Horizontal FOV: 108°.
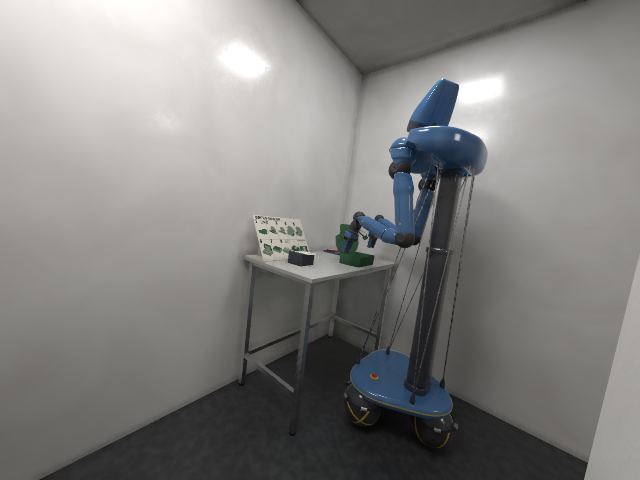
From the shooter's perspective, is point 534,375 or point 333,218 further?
point 333,218

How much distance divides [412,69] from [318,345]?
2507 millimetres

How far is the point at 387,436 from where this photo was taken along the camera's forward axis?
1.312 metres

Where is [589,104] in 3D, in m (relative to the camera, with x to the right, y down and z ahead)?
(1.500, -0.754, 1.300)

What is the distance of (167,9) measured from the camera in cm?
102.3

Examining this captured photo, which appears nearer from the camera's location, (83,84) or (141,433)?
(83,84)

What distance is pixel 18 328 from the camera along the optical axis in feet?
2.742

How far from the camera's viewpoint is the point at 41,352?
88.7 centimetres

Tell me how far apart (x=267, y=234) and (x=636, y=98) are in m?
2.090

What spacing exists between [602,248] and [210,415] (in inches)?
92.31

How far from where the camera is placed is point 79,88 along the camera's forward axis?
33.93 inches

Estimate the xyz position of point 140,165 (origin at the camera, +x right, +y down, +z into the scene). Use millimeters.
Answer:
(-793, -329, 1032)

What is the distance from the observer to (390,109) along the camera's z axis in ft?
6.641

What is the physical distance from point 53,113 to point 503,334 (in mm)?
2497

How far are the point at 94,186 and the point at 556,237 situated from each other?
234.7cm

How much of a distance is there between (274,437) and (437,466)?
0.840 m

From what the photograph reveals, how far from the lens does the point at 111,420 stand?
1.091 meters

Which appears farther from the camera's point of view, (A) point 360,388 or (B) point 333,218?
(B) point 333,218

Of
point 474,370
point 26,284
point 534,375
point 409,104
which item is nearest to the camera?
point 26,284

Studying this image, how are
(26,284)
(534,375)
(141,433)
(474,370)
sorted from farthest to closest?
1. (474,370)
2. (534,375)
3. (141,433)
4. (26,284)

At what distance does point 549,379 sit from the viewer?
1.395 metres

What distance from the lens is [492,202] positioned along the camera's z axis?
157.2cm

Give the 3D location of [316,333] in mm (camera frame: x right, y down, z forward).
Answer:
(-34, 905, 2260)
